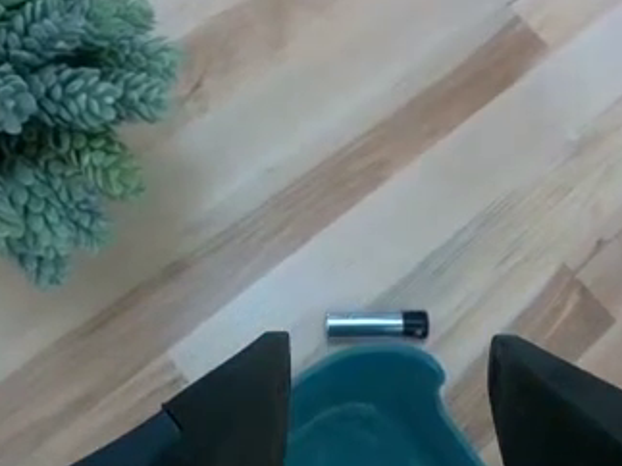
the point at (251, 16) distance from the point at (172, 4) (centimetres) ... 4.4
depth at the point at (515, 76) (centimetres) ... 35.2
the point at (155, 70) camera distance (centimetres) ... 24.1
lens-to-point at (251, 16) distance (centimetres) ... 35.4
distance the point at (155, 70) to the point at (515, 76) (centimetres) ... 20.9
